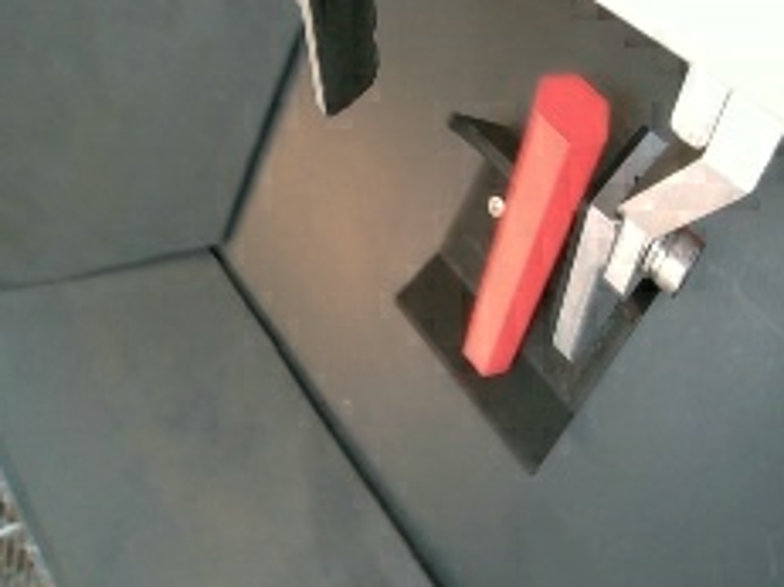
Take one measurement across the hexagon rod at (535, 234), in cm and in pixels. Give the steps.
True span ≈ 15.1 cm
Opposite edges: (495, 375), (581, 79)
Span in pixels = √((581 - 495)² + (375 - 79)²) = 308 px
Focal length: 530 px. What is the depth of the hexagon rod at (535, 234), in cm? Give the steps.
Distance = focal length · true span / span in pixels = 530 · 15.1 / 308 = 26.0 cm
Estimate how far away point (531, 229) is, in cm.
23.8
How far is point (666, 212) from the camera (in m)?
0.097
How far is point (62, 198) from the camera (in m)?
0.435
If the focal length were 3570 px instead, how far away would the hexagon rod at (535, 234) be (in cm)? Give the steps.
Distance = focal length · true span / span in pixels = 3570 · 15.1 / 308 = 175.0 cm
